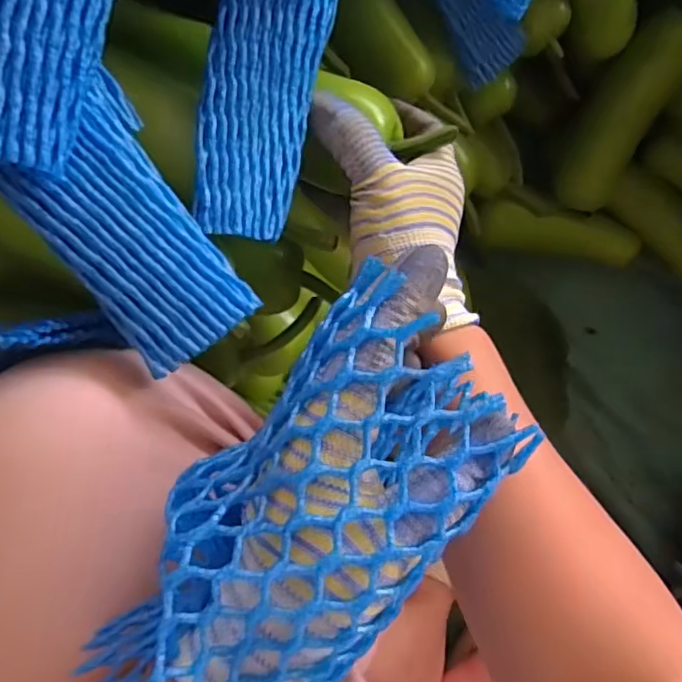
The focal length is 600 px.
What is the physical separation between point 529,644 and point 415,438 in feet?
0.407

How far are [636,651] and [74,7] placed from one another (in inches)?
12.92

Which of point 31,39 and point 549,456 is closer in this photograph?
point 31,39

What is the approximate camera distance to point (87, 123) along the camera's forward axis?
0.241 metres

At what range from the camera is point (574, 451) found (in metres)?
0.602

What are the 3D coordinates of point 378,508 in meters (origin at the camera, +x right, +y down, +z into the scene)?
(0.014, 0.057, 0.201)

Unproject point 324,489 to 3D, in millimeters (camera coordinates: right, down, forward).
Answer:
(-5, 50, 203)

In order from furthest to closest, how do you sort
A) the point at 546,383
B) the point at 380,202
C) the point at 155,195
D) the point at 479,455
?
the point at 546,383 > the point at 380,202 > the point at 155,195 > the point at 479,455

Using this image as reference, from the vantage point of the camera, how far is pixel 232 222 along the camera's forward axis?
26.8 centimetres

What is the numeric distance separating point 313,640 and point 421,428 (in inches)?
3.06

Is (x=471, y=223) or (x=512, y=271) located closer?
(x=471, y=223)

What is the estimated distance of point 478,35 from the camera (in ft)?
1.320

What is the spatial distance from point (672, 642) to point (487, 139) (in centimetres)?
40.8

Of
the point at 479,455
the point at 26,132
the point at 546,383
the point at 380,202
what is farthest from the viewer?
the point at 546,383

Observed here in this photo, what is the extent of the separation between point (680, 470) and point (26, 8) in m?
0.679

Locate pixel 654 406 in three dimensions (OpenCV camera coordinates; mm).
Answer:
(346, 72, 628)

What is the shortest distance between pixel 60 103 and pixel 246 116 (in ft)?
0.252

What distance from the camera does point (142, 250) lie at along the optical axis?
0.254m

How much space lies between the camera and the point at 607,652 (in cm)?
23.7

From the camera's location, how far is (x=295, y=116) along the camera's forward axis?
28.5 cm

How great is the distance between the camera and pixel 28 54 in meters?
0.220

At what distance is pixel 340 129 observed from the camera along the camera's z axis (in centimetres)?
28.5

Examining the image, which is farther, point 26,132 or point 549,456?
point 549,456
